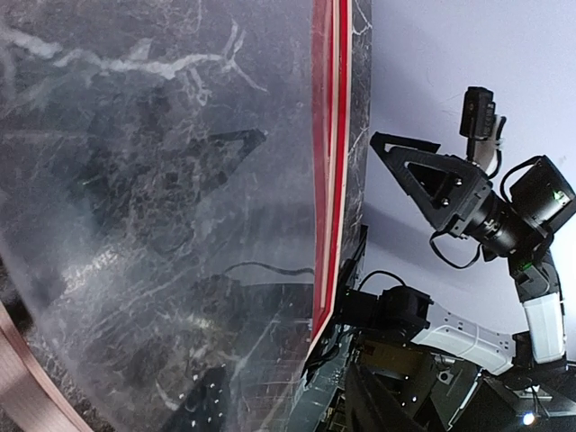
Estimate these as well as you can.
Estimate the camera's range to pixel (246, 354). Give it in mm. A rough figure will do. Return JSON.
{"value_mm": 237}
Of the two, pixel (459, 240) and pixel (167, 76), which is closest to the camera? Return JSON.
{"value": "pixel (167, 76)"}
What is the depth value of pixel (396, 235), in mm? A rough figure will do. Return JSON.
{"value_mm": 635}
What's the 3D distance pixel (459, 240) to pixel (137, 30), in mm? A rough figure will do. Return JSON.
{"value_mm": 656}
